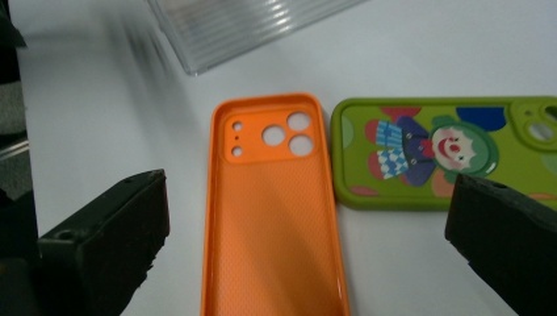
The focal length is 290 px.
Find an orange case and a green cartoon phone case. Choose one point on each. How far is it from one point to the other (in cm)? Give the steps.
Orange case: pixel (273, 270), depth ≈ 16.0 cm
Green cartoon phone case: pixel (409, 141), depth ≈ 17.8 cm
Difference in the image plane ≈ 11.2 cm
Depth difference = 17.8 - 16.0 = 1.8 cm
Total distance = sqrt(difference in the image plane^2 + depth difference^2) = sqrt(11.2^2 + 1.8^2) = 11.3 cm
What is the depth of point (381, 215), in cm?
17.1
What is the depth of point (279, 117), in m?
0.208
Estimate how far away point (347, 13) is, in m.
0.256
